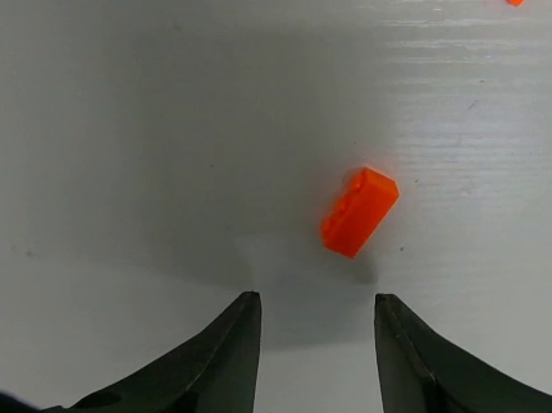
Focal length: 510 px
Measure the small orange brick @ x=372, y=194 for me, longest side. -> 25 mm
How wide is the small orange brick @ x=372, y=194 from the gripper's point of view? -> 13 mm
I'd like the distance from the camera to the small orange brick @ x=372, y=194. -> 133 mm
